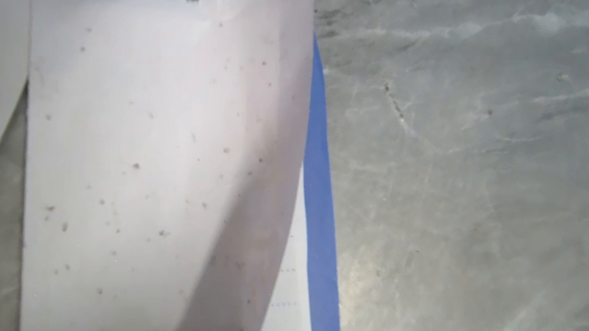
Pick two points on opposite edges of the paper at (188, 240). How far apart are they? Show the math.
True span ~ 7.1 cm
Opposite edges: (24, 235), (285, 244)
Span in pixels = sqrt((285 - 24)**2 + (244 - 235)**2) = 261 px
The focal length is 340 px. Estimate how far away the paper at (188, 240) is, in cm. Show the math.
Depth = focal length * true span / span in pixels = 340 * 7.1 / 261 = 9.2 cm
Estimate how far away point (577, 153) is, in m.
0.135
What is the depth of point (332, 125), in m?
0.113
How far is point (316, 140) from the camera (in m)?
0.110
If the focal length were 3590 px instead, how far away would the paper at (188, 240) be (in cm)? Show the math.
Depth = focal length * true span / span in pixels = 3590 * 7.1 / 261 = 97.7 cm
